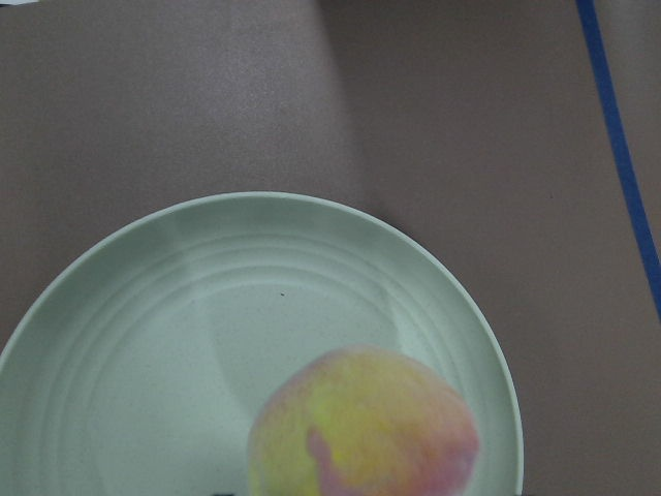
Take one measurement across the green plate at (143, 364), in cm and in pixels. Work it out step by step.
Physical size ≈ 20.7 cm
Opposite edges: (8, 344), (496, 344)
Size in pixels = 496 - 8 = 488 px
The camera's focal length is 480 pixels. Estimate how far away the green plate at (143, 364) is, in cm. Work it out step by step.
Depth = focal length · physical size / size in pixels = 480 · 20.7 / 488 = 20.4 cm
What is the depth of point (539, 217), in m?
0.257
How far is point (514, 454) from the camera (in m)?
0.214
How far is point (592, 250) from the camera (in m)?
0.259
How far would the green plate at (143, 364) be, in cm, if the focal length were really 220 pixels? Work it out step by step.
Depth = focal length · physical size / size in pixels = 220 · 20.7 / 488 = 9.3 cm
